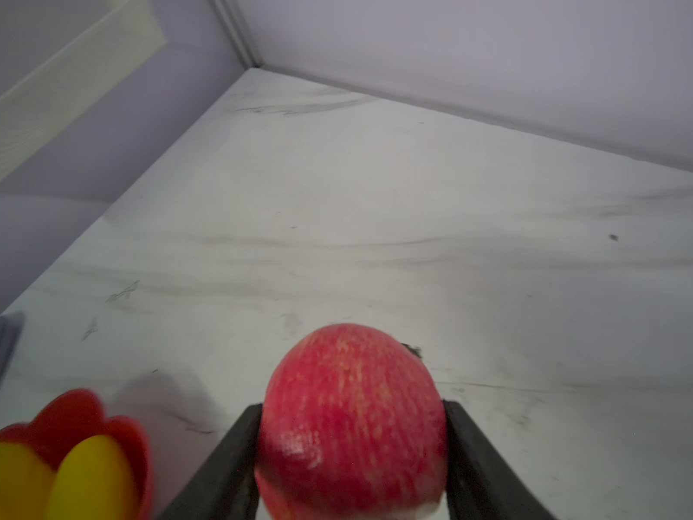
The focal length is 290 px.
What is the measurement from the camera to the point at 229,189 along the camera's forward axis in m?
0.419

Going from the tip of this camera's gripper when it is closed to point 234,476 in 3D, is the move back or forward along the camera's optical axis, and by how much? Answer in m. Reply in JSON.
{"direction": "back", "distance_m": 0.025}

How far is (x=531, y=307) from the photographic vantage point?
246 mm

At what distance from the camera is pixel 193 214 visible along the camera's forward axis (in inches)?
16.37

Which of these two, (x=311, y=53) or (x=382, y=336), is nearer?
(x=382, y=336)

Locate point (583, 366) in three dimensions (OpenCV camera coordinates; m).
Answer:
(0.178, 0.075, 0.219)

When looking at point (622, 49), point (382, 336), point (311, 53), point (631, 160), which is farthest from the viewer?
point (311, 53)

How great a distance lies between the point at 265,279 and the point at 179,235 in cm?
16.4

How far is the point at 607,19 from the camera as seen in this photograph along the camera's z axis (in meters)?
0.240

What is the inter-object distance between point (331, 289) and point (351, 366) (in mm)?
222

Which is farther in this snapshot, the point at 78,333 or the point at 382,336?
the point at 78,333

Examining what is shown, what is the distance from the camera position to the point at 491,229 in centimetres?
28.6

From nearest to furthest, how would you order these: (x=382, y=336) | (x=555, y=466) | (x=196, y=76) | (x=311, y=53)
(x=382, y=336) → (x=555, y=466) → (x=311, y=53) → (x=196, y=76)

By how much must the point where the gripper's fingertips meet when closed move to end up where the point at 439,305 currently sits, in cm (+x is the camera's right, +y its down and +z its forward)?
(8.5, -0.9, 17.2)

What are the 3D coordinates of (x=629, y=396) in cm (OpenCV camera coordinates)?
(19.9, 9.0, 20.5)

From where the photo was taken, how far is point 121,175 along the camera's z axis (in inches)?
20.50

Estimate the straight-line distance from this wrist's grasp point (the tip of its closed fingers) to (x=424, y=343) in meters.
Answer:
0.176

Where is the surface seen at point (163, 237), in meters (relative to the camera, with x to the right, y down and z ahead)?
(-0.256, -0.030, 0.412)

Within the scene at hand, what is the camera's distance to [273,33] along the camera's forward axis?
1.660 feet

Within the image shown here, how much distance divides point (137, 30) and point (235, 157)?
17.0 centimetres

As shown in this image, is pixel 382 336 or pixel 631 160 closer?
pixel 382 336

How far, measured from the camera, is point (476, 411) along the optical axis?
22.6cm

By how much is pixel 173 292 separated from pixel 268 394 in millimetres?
331

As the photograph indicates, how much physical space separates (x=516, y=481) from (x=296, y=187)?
36.3cm

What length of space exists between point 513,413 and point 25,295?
641 mm

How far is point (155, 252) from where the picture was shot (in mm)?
402

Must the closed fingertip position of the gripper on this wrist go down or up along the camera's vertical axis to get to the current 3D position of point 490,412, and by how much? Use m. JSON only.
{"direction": "down", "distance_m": 0.060}
